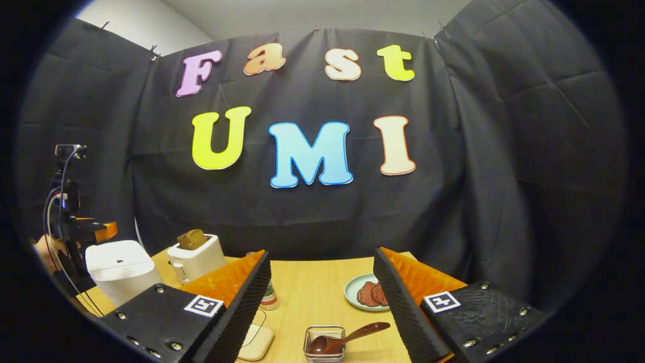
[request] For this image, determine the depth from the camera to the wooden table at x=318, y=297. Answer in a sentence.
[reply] The depth of the wooden table at x=318, y=297 is 55.4 centimeters.
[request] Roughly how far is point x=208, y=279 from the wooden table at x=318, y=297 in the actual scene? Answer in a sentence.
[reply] Point x=208, y=279 and the wooden table at x=318, y=297 sit about 57.7 centimeters from each other.
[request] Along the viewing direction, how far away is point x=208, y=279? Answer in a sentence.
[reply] Measured from the camera, point x=208, y=279 is 9.5 centimeters away.
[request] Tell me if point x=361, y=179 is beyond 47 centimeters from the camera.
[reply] Yes
